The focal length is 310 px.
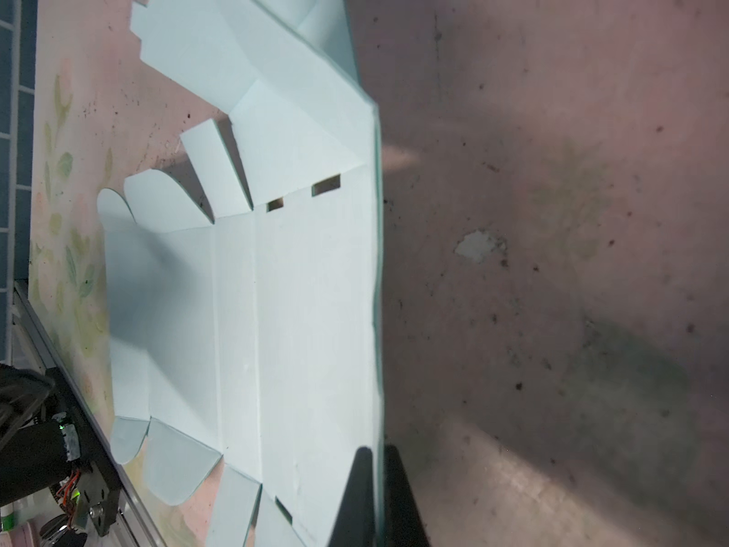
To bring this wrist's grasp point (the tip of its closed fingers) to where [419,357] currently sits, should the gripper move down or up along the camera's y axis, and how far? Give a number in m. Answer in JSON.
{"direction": "up", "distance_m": 0.022}

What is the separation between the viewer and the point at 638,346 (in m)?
0.087

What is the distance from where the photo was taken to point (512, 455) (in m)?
0.106

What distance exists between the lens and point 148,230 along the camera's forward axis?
0.794ft

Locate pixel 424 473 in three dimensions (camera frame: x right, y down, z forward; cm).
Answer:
(2.5, 7.7, 12.4)

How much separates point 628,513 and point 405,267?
0.333 ft

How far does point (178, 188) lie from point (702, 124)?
242mm

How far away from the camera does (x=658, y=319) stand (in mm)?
84

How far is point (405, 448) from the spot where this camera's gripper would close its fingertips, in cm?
4.2

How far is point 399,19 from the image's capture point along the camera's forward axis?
0.126 metres

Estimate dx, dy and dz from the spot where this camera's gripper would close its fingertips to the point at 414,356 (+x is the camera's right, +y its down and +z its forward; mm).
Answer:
(19, -22, 33)

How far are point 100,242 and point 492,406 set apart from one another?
0.366m

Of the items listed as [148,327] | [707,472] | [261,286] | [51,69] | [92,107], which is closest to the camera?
[707,472]

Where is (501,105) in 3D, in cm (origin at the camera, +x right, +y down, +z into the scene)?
(4.7, -5.3, 10.6)

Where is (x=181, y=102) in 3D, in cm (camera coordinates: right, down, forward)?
(-12.3, -10.7, 21.6)

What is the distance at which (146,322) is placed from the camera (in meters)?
0.249

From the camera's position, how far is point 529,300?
0.102 meters

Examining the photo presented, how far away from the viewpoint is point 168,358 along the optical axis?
0.765ft

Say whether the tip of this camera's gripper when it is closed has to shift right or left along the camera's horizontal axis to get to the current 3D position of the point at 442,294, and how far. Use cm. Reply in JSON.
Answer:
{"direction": "right", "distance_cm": 2.9}

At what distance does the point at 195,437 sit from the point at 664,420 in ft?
0.832

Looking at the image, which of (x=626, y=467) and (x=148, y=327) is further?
(x=148, y=327)

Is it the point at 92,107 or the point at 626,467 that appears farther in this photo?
the point at 92,107

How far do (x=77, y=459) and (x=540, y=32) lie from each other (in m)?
0.500

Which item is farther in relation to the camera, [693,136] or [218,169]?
[218,169]

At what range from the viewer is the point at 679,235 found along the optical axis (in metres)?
0.082

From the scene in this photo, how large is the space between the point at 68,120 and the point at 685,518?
522 millimetres

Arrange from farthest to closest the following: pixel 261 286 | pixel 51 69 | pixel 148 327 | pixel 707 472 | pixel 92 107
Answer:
pixel 51 69 > pixel 92 107 > pixel 148 327 > pixel 261 286 > pixel 707 472
